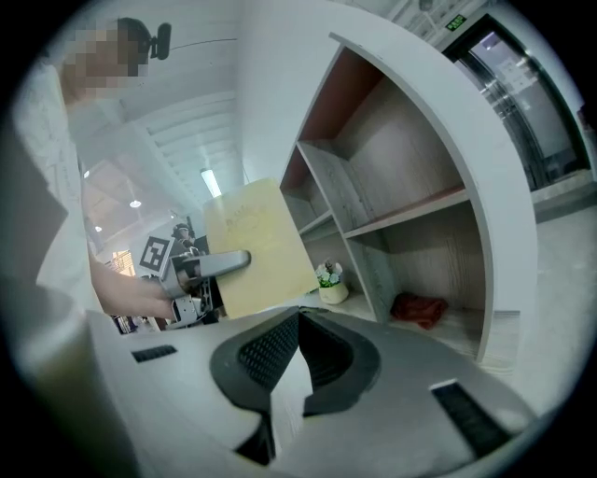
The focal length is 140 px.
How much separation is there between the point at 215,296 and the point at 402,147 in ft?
1.557

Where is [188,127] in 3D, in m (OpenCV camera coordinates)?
(-1.411, -1.399, 1.248)

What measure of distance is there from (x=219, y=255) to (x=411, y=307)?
442mm

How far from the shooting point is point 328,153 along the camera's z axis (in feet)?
1.173

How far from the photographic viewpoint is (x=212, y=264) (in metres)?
0.191

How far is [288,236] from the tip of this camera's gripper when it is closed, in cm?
13.9

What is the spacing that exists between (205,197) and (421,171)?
361.7 centimetres

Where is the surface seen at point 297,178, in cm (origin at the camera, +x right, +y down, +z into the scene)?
(-0.9, -24.2, 56.3)

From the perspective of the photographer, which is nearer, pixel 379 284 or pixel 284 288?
pixel 284 288

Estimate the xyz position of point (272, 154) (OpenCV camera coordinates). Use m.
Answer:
(-0.184, -0.573, 0.892)

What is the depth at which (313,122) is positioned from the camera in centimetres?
28.4

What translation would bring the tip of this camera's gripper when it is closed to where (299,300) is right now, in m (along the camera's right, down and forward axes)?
(0.011, 0.302, 0.641)

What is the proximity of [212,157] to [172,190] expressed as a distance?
3.558 feet

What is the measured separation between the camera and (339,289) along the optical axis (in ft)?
1.847

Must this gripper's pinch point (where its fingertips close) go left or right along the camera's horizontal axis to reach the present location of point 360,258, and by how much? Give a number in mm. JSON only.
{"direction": "right", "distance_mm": 157}

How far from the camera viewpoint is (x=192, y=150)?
161.1 centimetres

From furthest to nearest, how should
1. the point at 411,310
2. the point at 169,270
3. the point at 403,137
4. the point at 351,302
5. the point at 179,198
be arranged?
the point at 179,198, the point at 351,302, the point at 411,310, the point at 403,137, the point at 169,270

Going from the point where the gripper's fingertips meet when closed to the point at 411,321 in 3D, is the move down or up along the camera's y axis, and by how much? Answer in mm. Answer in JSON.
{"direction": "down", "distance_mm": 160}

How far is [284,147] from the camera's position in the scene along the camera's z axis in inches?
28.58

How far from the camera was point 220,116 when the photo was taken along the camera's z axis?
4.366 feet

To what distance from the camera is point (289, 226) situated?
24.0cm

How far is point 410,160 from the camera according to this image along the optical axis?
225 millimetres

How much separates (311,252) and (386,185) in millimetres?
623

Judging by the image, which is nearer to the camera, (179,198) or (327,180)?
(327,180)

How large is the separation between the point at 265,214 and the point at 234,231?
60 millimetres

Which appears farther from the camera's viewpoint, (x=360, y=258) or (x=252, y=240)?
(x=360, y=258)

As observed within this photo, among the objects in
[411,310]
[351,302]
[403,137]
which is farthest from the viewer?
[351,302]
